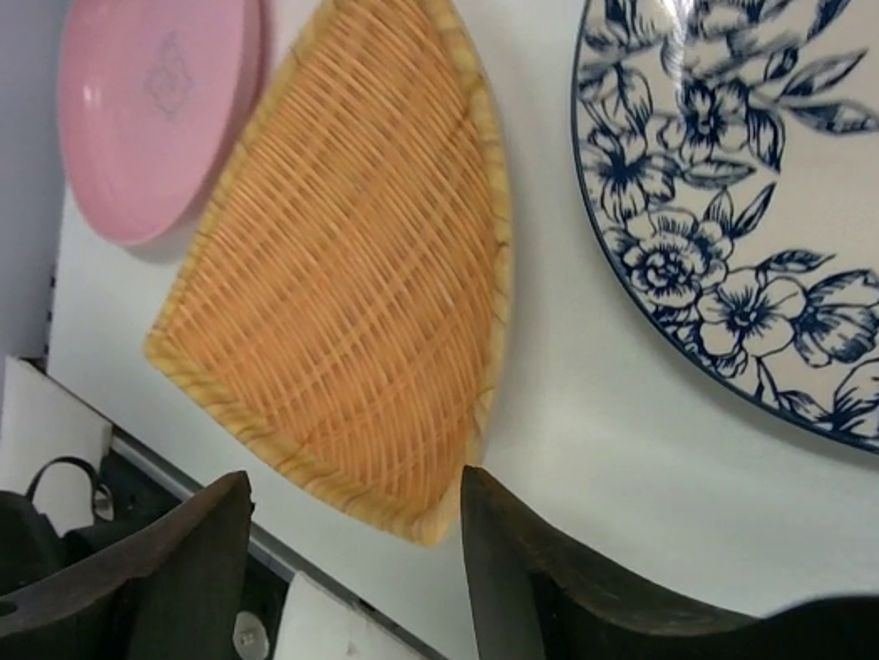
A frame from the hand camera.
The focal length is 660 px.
**Question:** A crop window starts centred on the image; to bring it closer to the pink plate at pixel (x=161, y=69), should it slide right or left?
**Answer:** left

**Question:** If I poke the pink plate at pixel (x=161, y=69) on its right side, will it slide toward the centre of the photo?
**Answer:** no

